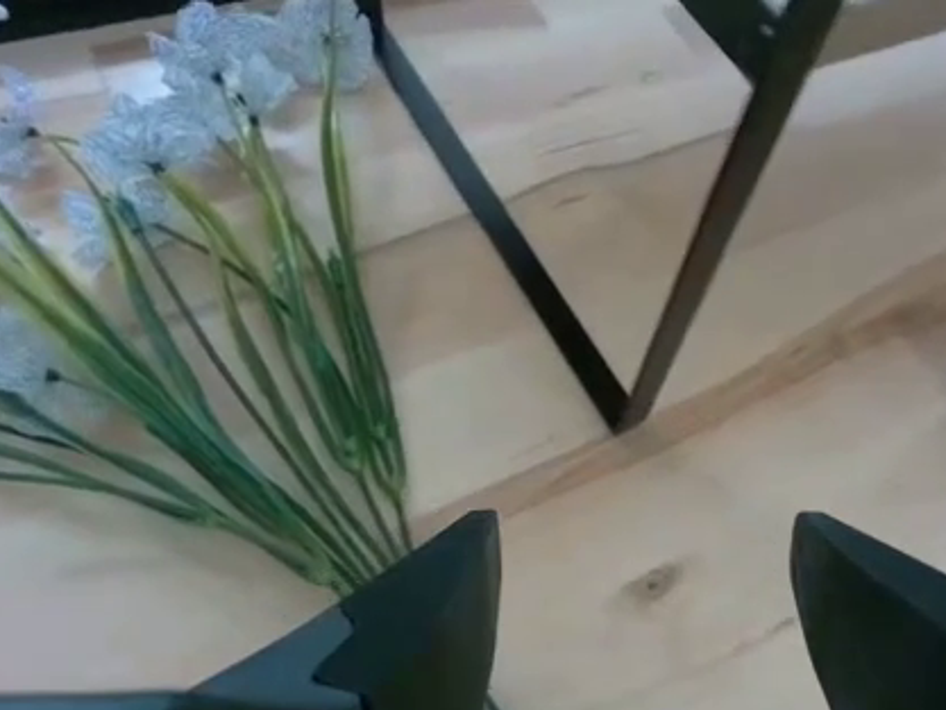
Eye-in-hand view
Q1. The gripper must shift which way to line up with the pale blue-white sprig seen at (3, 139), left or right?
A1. left

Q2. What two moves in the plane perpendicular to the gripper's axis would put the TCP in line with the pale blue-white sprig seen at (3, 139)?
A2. Left by 20.5 centimetres and up by 5.9 centimetres.

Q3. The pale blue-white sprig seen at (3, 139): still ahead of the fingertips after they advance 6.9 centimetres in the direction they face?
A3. Yes.

